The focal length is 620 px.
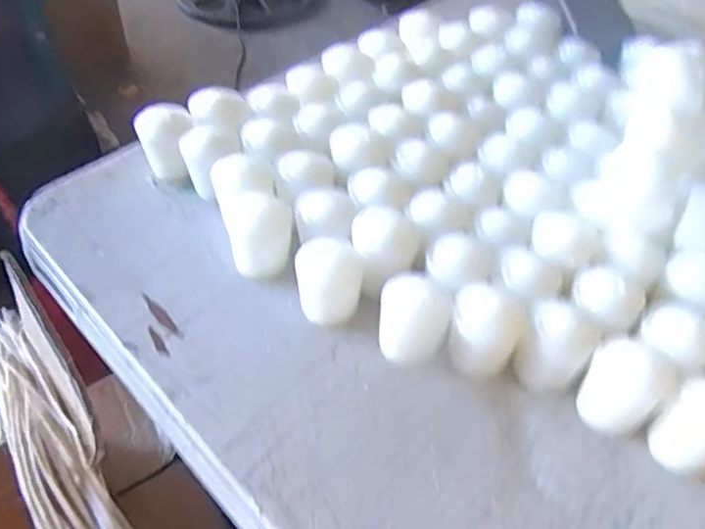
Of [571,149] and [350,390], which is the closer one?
[350,390]

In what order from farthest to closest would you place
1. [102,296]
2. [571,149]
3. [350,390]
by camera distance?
[571,149], [102,296], [350,390]

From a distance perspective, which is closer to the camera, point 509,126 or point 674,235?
point 674,235

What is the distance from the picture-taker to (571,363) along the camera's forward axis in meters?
0.319

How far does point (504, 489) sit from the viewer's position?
12.09 inches

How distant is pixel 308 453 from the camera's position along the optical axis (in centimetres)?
31.6

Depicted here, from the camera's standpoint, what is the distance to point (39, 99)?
3.585 feet

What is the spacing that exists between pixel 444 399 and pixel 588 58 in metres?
0.314

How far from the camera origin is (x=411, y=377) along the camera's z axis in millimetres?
346

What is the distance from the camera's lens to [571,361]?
12.55 inches

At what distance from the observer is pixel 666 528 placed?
0.980ft

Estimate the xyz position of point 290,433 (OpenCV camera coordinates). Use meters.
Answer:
(-0.032, 0.088, 0.322)

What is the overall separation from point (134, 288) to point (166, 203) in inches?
3.05

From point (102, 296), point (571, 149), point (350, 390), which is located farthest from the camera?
point (571, 149)

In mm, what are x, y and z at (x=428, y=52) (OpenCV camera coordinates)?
(59, -164, 478)

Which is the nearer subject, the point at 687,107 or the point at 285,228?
the point at 285,228

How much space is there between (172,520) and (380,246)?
525mm

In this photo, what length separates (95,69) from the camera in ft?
5.624

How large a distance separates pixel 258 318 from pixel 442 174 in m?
0.148

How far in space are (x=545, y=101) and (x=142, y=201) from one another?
297mm

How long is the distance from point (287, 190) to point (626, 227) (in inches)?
8.00

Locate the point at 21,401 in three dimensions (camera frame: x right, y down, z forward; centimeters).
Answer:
(-26.9, 11.1, 49.9)

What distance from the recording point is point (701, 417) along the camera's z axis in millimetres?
302
